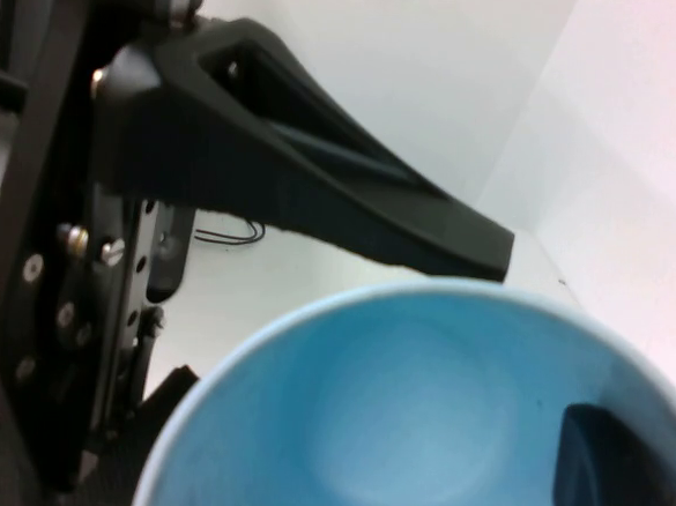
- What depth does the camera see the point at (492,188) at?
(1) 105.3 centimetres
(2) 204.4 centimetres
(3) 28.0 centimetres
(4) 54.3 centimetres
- (1)
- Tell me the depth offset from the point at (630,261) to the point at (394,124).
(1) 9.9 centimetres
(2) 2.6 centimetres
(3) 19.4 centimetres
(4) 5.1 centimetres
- (3)
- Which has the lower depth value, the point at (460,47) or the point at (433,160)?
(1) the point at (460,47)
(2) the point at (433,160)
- (1)
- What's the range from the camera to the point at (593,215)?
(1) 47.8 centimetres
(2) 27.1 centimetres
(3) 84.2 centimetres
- (3)
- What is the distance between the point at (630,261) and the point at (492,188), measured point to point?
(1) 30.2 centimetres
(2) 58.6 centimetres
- (1)
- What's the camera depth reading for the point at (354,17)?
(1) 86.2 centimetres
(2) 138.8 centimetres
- (1)
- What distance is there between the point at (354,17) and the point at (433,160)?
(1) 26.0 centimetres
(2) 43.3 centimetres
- (1)
